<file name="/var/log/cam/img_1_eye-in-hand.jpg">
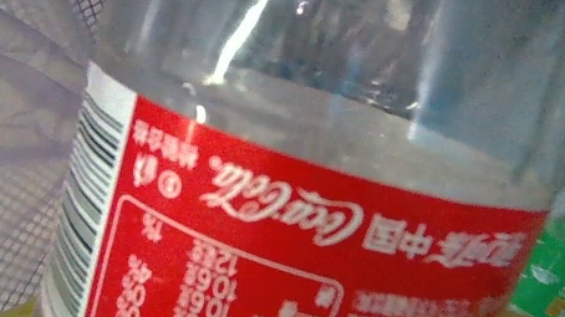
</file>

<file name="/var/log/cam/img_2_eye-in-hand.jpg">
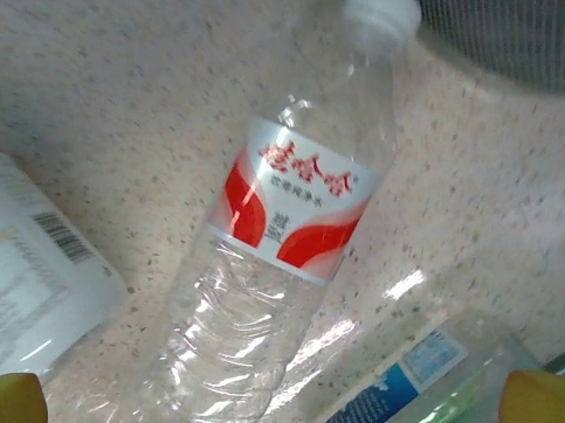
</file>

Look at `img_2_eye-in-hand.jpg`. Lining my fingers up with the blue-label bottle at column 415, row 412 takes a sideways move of 6.3 centimeters to the right.
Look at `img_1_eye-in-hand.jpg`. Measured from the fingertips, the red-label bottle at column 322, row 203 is 5.5 centimeters away.
